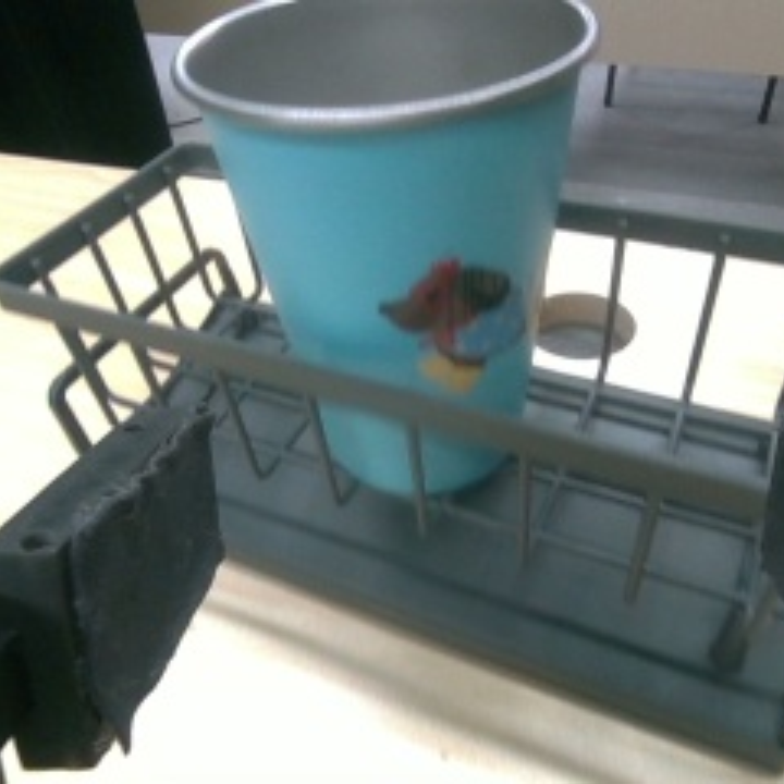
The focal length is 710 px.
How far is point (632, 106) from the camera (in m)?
2.01
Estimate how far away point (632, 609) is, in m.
0.20
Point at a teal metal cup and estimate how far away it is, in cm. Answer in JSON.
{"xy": [292, 70], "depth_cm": 17.9}
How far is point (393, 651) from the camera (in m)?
0.22
